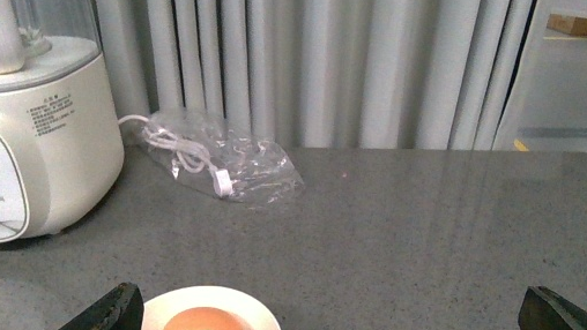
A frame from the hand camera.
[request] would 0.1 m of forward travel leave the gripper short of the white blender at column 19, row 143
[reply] yes
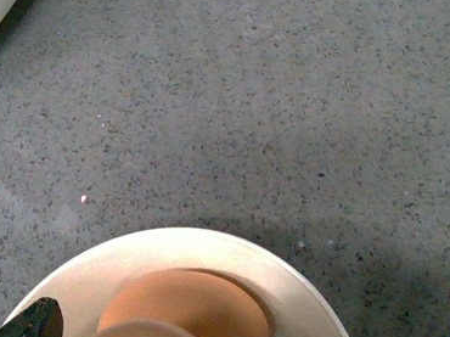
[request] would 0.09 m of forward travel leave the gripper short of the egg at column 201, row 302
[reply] no
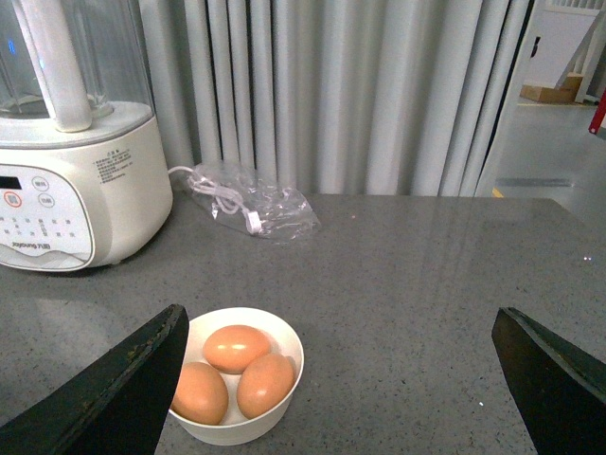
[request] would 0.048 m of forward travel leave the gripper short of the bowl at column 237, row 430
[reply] yes
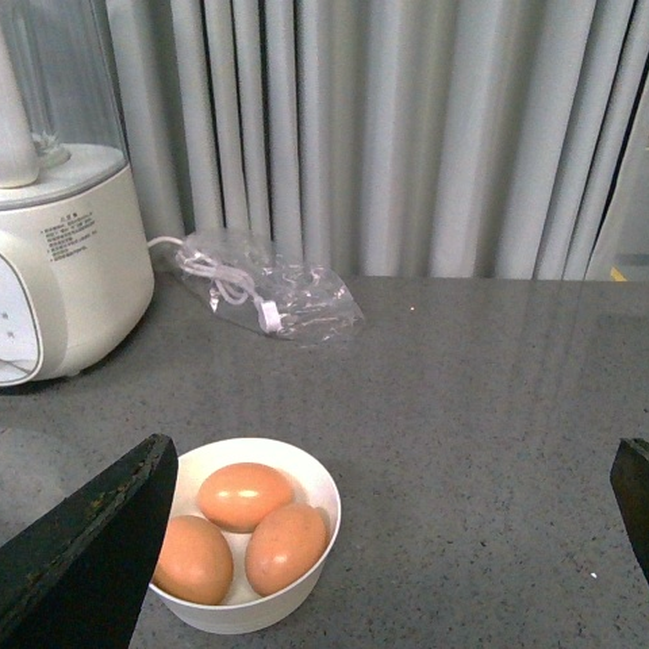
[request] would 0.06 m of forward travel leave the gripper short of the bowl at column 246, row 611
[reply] yes
